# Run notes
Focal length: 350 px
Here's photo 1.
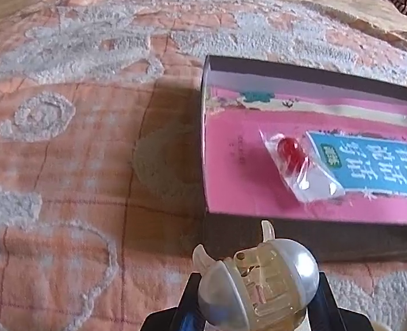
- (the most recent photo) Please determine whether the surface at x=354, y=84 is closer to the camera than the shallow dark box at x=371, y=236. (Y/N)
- N
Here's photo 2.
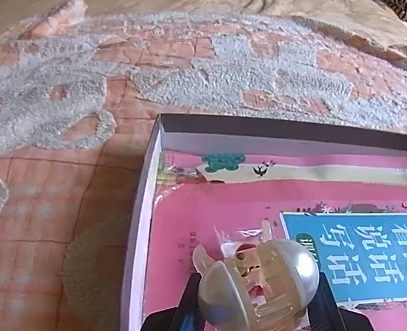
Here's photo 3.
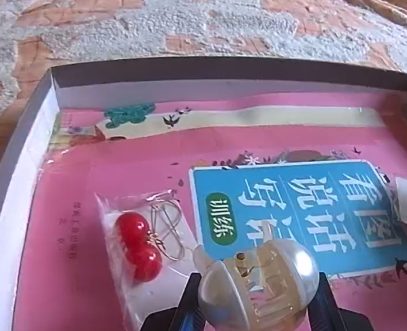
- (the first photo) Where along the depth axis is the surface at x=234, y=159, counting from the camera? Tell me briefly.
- Close to 278 mm.
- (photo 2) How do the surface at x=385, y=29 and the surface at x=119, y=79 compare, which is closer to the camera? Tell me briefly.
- The surface at x=119, y=79, by the look of it.
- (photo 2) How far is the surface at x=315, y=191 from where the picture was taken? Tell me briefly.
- Estimated at 283 mm.
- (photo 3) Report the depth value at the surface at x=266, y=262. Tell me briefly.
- The depth is 99 mm.
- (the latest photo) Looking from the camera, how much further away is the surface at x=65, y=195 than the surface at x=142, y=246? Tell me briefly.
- Approximately 45 mm.
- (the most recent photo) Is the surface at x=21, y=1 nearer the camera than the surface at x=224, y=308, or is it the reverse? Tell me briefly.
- Closer: the surface at x=224, y=308
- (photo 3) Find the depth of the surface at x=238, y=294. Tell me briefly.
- The surface at x=238, y=294 sits about 93 mm away.
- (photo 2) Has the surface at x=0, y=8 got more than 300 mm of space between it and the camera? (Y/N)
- Y
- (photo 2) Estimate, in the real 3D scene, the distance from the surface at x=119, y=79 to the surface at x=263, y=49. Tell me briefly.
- Around 251 mm, point to point.
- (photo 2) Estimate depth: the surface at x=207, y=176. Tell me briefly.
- Maybe 289 mm.
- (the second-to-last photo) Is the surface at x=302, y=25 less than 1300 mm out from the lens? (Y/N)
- Y
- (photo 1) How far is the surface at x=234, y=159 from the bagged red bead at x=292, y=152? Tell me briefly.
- It comes to 47 mm.
